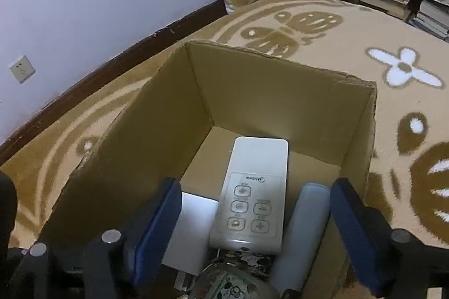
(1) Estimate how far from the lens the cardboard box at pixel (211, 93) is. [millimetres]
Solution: That's 231 millimetres.
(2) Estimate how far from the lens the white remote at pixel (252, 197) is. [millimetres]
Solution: That's 191 millimetres.
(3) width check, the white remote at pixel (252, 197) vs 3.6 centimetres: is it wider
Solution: yes
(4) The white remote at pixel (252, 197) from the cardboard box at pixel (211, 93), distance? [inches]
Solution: Around 3.7 inches.
